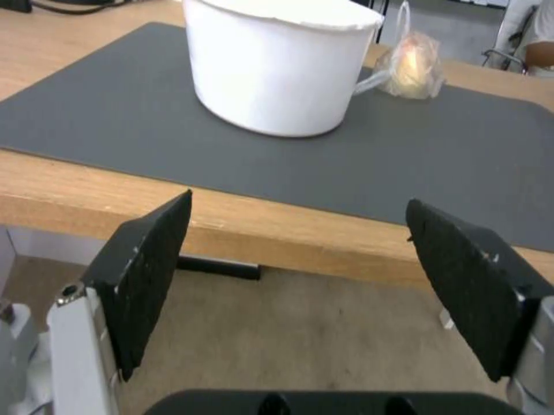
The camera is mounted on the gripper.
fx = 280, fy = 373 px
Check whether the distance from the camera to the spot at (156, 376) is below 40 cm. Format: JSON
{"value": false}
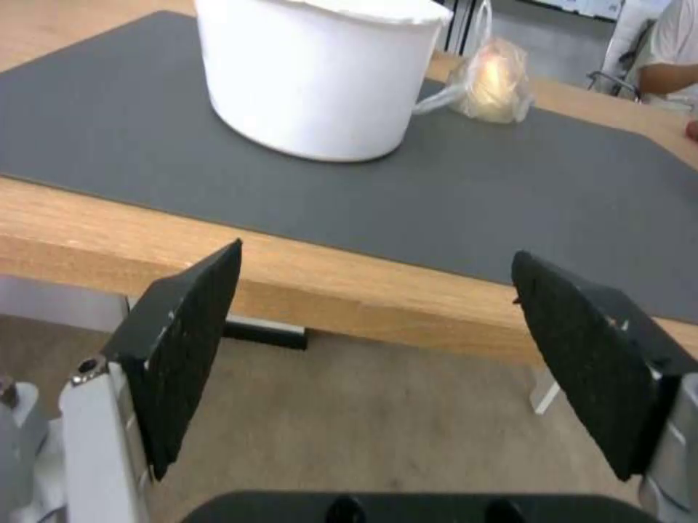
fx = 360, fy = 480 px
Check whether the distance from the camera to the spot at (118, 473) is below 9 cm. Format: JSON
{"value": true}
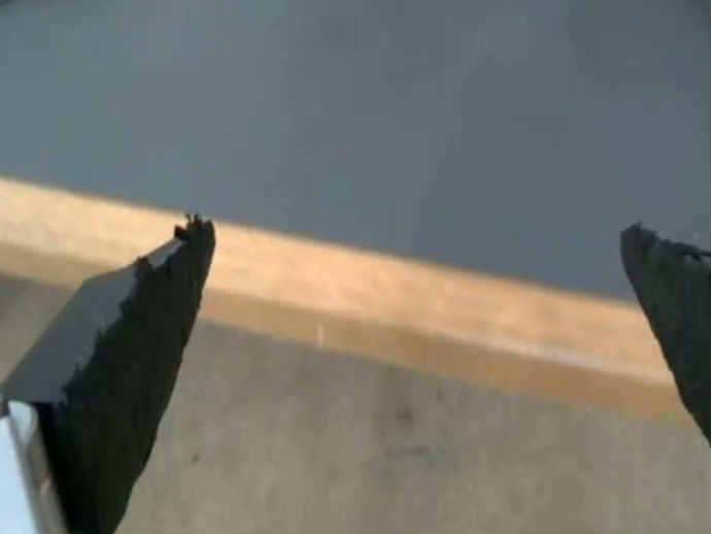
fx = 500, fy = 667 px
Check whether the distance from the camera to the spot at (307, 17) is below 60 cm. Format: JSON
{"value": true}
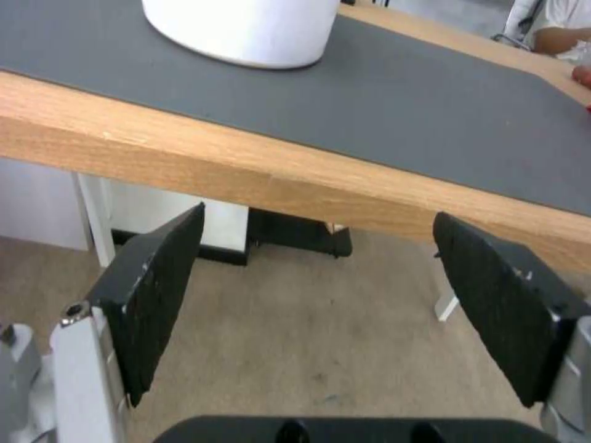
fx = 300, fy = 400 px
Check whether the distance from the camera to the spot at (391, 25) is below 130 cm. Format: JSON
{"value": true}
